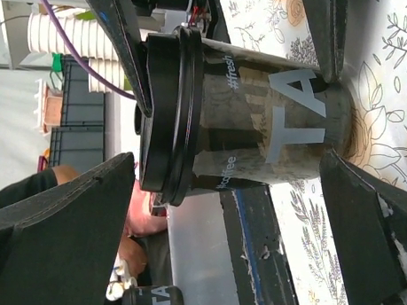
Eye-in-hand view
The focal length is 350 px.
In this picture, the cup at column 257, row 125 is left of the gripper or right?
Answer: right
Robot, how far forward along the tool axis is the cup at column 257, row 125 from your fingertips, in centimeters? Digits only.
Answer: 1.3
